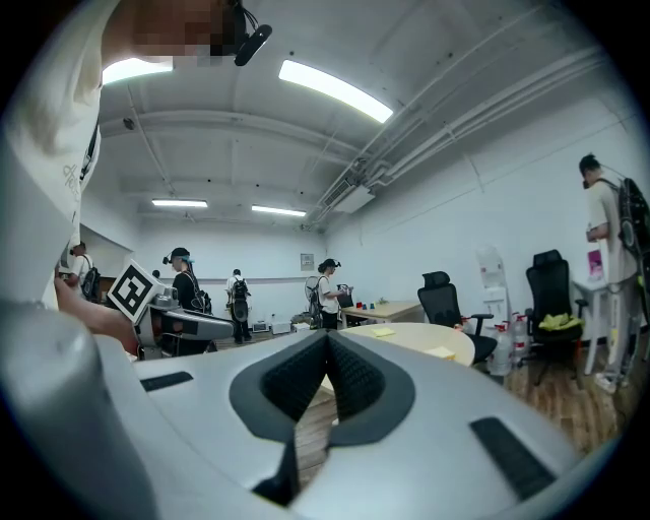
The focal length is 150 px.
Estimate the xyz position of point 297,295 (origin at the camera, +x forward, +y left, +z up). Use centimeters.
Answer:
(442.3, 85.7, -109.9)

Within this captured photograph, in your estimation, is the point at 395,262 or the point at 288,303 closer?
the point at 395,262

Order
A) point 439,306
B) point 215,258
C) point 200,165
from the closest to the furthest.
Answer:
1. point 439,306
2. point 200,165
3. point 215,258

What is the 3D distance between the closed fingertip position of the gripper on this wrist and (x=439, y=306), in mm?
1716

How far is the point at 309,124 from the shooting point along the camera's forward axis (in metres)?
1.949

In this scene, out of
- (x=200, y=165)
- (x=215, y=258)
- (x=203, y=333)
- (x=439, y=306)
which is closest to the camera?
(x=203, y=333)

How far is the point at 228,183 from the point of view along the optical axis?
2779 mm

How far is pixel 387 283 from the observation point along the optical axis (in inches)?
111.03

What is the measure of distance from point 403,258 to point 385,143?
1986 mm

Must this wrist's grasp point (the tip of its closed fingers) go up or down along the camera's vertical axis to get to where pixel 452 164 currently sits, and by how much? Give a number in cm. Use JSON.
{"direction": "up", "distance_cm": 142.6}

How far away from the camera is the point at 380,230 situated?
3.036 meters

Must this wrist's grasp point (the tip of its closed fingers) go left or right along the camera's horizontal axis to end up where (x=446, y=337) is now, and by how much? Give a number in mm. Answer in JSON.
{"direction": "right", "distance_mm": 697}

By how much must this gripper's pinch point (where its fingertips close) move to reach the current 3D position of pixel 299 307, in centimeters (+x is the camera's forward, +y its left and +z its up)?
(427.5, 79.0, -140.6)

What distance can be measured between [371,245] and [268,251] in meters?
2.827

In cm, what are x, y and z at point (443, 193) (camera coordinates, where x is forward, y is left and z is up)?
(184.6, -172.9, 95.2)

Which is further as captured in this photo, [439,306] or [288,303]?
[288,303]

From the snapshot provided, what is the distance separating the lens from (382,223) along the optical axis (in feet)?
9.791

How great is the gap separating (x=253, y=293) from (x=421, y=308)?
12.794 ft

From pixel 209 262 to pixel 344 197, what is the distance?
3.771 metres

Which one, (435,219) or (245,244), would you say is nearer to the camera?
(435,219)

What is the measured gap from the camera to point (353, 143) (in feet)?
7.702

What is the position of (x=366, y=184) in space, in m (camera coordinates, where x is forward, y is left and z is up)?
(2.599, -0.730, 1.343)

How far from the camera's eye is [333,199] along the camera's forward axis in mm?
3077

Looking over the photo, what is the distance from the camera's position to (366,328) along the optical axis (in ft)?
3.920

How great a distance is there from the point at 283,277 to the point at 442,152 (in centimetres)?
454.3

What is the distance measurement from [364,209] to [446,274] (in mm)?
2500

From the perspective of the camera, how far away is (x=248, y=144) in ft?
6.755
